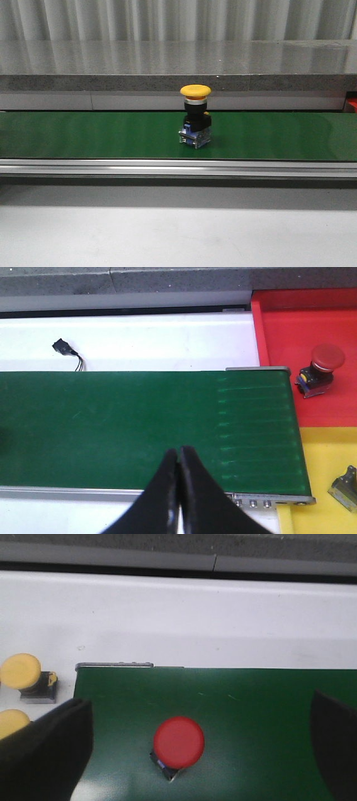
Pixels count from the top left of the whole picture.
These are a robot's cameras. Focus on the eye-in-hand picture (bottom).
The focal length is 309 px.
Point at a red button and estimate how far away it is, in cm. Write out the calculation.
Position in the image: (179, 744)
Opposite edges: (162, 723), (193, 764)
Apparent size = √((193 - 162)² + (764 - 723)²) = 51 px
Physical size ≈ 3.6 cm
Distance = focal length · physical size / apparent size = 309 · 3.6 / 51 = 21.8 cm
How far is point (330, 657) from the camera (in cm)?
44.7
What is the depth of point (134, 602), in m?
0.441
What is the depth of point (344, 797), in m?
0.097
